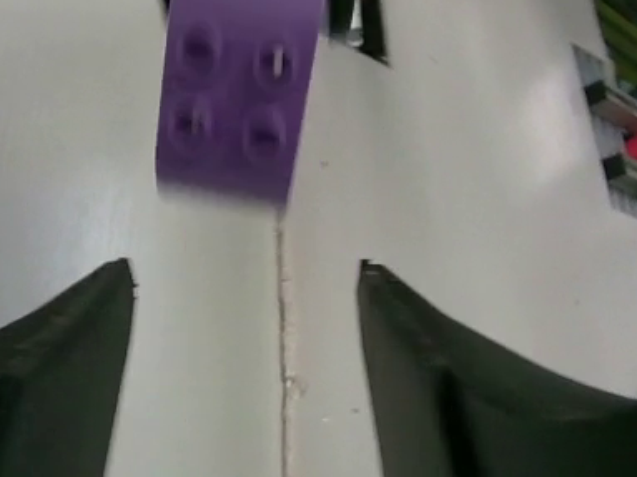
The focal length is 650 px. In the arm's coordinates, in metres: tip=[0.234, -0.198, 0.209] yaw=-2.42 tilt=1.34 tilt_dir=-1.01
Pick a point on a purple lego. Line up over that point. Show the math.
Purple lego: at (245, 0)
Spot straight below the gripper: (11, 391)
Gap right in the picture ≈ -0.020 m (measured parallel to the ground, though from here the point appears right of the landing spot)
Gap up in the picture ≈ 0.050 m
Picture right, in the arm's axes = (cos(yaw), sin(yaw)) = (cos(-2.42), sin(-2.42)) = (-0.751, -0.661)
Picture up, in the arm's axes = (-sin(yaw), cos(yaw)) = (0.661, -0.751)
Move = gap right × picture right + gap up × picture up = -0.020 × (-0.751, -0.661) + 0.050 × (0.661, -0.751) = (0.048, -0.024) m
Target = tip + move = (0.234, -0.198) + (0.048, -0.024) = (0.282, -0.222) m
Length of the move = √(0.048² + (-0.024)²) = 0.054 m
Lined up before the move (within 0.02 m)? 0.054 ≥ 0.02, so no
